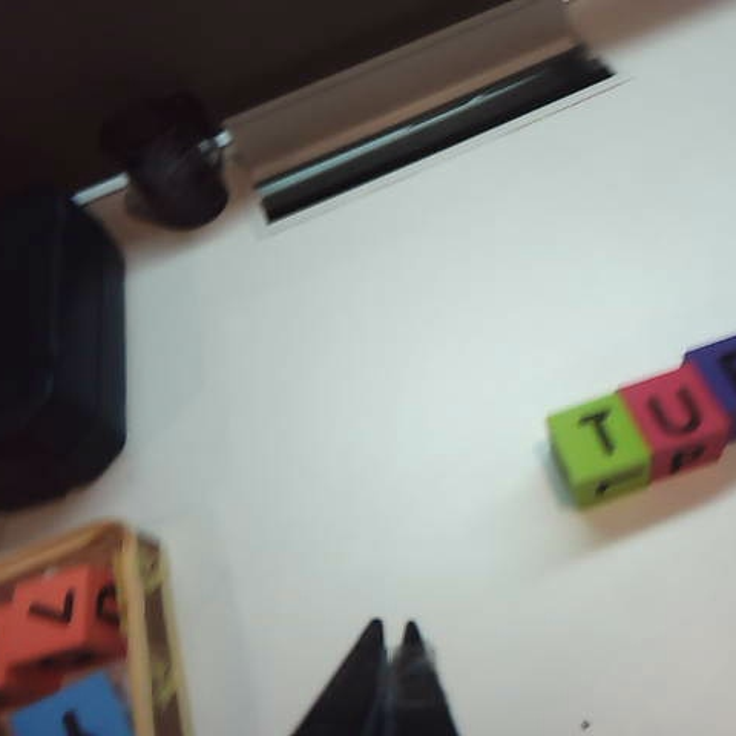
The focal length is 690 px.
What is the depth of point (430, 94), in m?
0.732
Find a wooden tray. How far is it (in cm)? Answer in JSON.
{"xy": [71, 652], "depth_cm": 42.2}
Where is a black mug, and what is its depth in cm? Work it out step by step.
Pixel: (178, 161)
Endpoints: (128, 179), (222, 147)
Size in the image = √((222 − 128)² + (179 − 147)²) = 99 px
Actual size ≈ 9.7 cm
Depth = focal length × actual size ÷ size in the image = 690 × 9.7 ÷ 99 = 67.6 cm
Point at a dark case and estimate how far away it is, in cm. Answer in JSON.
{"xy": [25, 361], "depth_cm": 49.8}
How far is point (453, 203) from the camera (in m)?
0.640
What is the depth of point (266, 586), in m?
0.471
